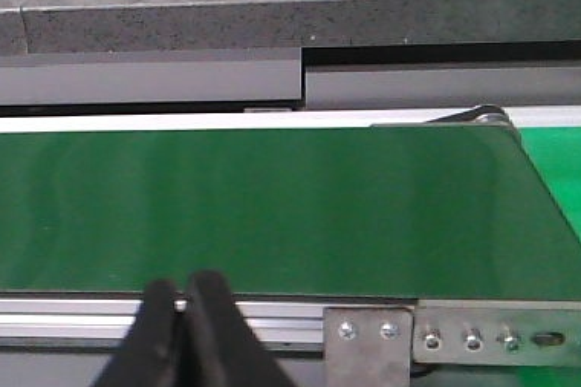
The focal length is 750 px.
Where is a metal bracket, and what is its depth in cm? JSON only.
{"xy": [367, 337], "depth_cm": 28.7}
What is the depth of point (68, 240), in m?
0.34
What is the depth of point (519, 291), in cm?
28.1
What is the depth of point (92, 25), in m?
0.58
